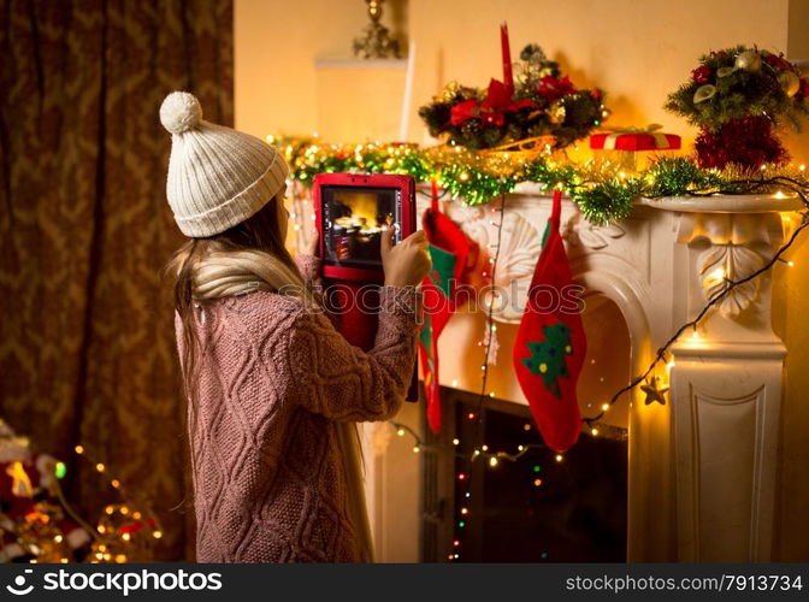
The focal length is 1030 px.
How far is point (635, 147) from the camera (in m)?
2.025
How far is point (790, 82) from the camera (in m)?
1.817
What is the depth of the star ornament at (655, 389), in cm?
197.3
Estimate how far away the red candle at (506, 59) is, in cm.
229.1
